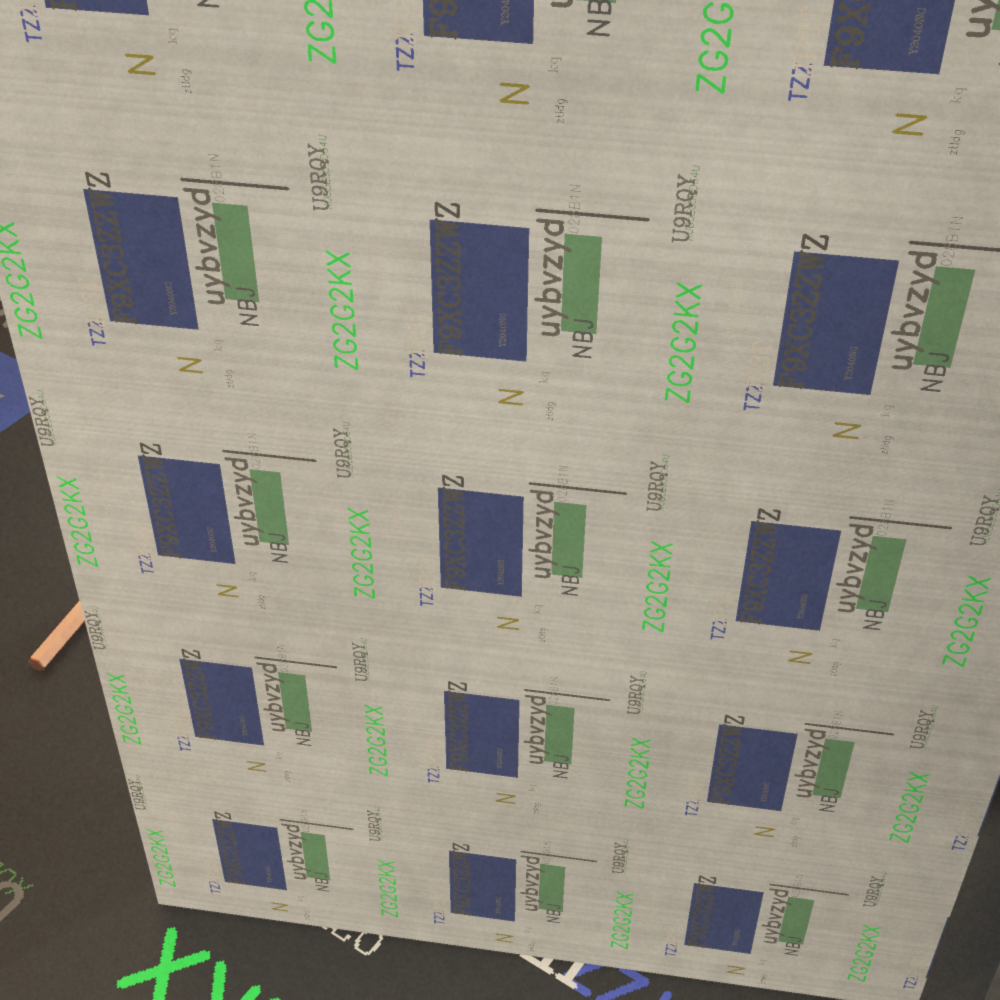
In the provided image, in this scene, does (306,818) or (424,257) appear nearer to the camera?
(424,257)

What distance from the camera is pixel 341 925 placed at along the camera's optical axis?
1.361 ft

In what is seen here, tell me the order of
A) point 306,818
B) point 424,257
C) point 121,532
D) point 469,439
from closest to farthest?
point 424,257 → point 469,439 → point 121,532 → point 306,818

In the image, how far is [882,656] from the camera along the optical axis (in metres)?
0.314

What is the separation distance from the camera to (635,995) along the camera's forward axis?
40.3 centimetres

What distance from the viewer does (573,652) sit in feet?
1.073

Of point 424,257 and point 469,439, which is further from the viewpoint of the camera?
point 469,439

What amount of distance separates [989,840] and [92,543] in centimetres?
26.8

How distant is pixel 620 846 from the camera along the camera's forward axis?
371 mm

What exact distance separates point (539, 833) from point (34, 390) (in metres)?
0.161

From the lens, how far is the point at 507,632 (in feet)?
1.070

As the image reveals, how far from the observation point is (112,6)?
24.2 centimetres

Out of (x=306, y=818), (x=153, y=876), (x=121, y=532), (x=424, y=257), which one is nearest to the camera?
(x=424, y=257)

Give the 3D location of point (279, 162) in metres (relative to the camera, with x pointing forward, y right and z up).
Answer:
(0.257, -0.037, 0.056)

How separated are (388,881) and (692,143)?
226 mm

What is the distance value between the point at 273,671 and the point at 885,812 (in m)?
0.142

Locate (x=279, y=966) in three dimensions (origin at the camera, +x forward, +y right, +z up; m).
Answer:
(0.409, -0.059, -0.124)

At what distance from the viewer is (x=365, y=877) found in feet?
1.304

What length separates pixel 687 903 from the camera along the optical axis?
0.383m

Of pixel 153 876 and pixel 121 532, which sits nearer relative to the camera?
pixel 121 532

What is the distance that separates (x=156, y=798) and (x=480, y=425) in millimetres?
157

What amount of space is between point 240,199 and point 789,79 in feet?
0.308

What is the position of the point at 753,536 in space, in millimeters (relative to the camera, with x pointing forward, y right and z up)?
(297, 49, -7)
